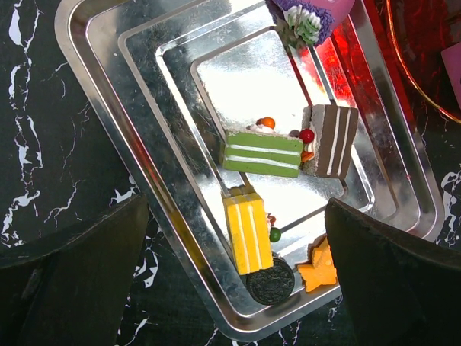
Of the yellow sweet seen at <246, 216> and the black cookie, the fingers are closer to the yellow sweet.
The gripper's remaining advance to be level with the silver tray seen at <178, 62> is 15.0 cm.
In this image, the silver tray sits on the gripper's left.
